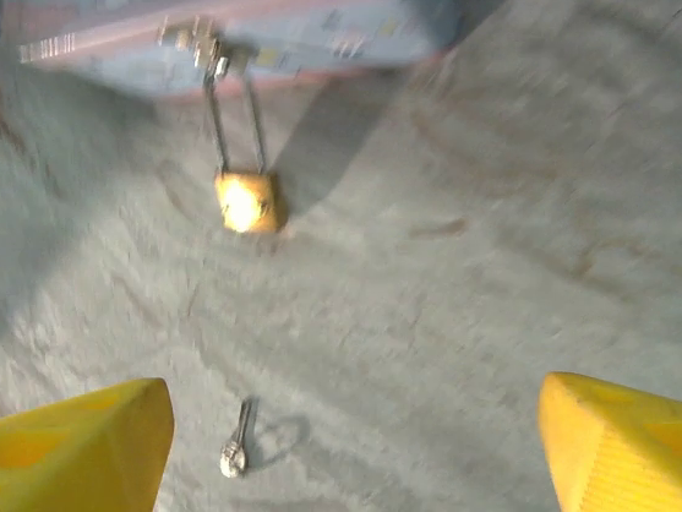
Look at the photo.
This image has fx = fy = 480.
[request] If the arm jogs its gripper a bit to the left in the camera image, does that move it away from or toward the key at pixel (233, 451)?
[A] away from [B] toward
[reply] [B]
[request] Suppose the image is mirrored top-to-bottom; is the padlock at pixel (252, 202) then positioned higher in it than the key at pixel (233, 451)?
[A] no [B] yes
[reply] [A]
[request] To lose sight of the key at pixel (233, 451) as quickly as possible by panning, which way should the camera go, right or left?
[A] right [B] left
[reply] [A]
